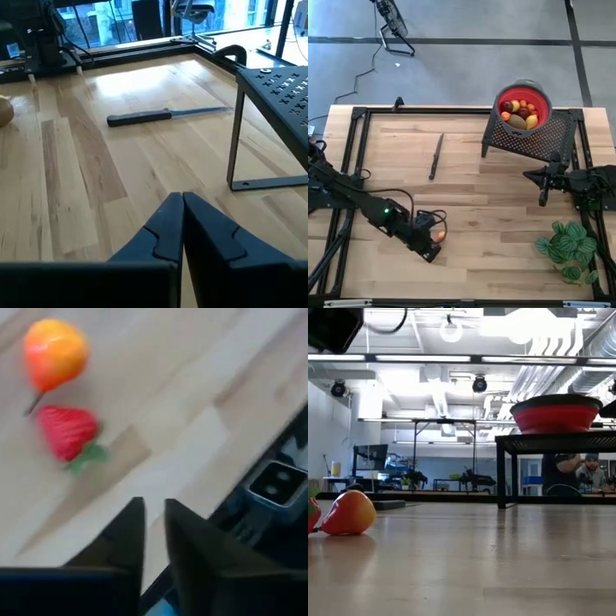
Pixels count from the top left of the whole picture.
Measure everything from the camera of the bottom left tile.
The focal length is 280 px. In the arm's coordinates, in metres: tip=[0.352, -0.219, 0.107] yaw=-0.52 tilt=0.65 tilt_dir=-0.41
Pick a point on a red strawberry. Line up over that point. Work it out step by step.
Red strawberry: pixel (67, 430)
Where the gripper would land: (60, 464)
Error right in the picture ~ -0.005 m (measured in the arm's xy plane; from this camera angle, the point appears right of the landing spot)
Error up in the picture ~ 0.026 m
Picture right, in the arm's axes = (cos(yaw), sin(yaw)) = (cos(-0.52), sin(-0.52)) = (0.868, -0.497)
Picture up, in the arm's axes = (-sin(yaw), cos(yaw)) = (0.497, 0.868)
Move = error right * picture right + error up * picture up = -0.005 * (0.868, -0.497) + 0.026 * (0.497, 0.868) = (0.009, 0.025) m
Goal = tip + move = (0.352, -0.219) + (0.009, 0.025) = (0.361, -0.194) m
Distance to move = sqrt(0.009**2 + 0.025**2) = 0.027 m
Already lined up (within 0.02 m)? 0.027 >= 0.02, so no
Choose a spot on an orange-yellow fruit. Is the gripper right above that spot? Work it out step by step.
Orange-yellow fruit: pixel (55, 352)
Where the gripper would land: (60, 464)
Error right in the picture ~ -0.010 m
Error up in the picture ~ 0.064 m
Picture right, in the arm's axes = (cos(yaw), sin(yaw)) = (cos(-0.52), sin(-0.52)) = (0.868, -0.497)
Picture up, in the arm's axes = (-sin(yaw), cos(yaw)) = (0.497, 0.868)
Move = error right * picture right + error up * picture up = -0.010 * (0.868, -0.497) + 0.064 * (0.497, 0.868) = (0.023, 0.061) m
Goal = tip + move = (0.352, -0.219) + (0.023, 0.061) = (0.375, -0.158) m
Distance to move = sqrt(0.023**2 + 0.061**2) = 0.065 m
Lined up (within 0.02 m)? 0.065 >= 0.02, so no
